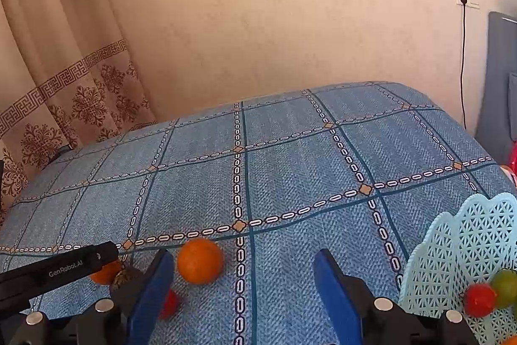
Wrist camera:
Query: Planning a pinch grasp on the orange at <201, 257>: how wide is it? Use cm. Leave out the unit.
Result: 3.8
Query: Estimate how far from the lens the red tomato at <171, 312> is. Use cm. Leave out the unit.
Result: 18.9
